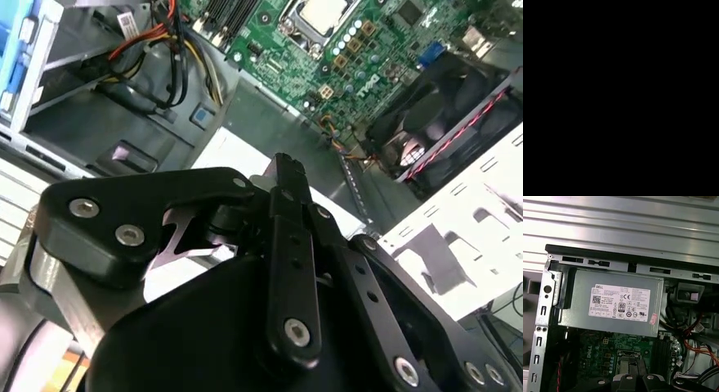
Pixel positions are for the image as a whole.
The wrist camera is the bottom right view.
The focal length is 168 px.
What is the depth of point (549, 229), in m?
0.380
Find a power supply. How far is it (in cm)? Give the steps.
Position in the image: (611, 302)
Endpoints: (571, 297), (660, 307)
Size in pixels = √((660 − 571)² + (307 − 297)²) = 90 px
Physical size ≈ 11.8 cm
Distance from the camera = focal length × physical size / size in pixels = 168 × 11.8 / 90 = 22.0 cm
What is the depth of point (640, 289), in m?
0.223
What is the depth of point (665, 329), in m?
0.369
